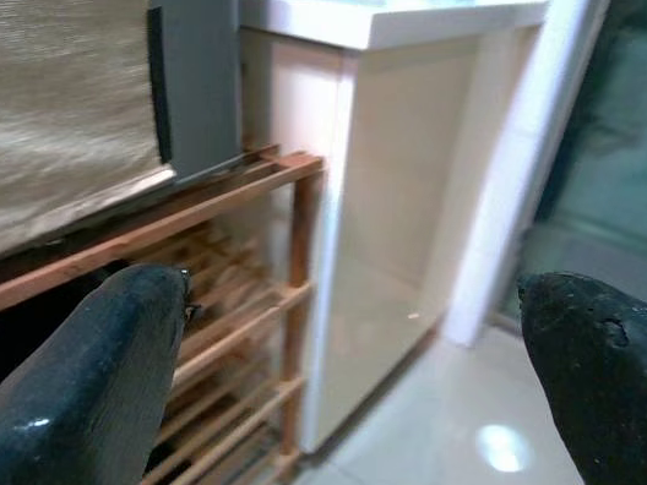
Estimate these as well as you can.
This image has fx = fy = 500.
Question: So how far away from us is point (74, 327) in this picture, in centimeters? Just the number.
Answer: 6.8

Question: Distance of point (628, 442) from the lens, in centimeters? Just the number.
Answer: 7.0

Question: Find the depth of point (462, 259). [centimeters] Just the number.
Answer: 112.2

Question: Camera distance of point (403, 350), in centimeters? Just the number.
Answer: 104.6

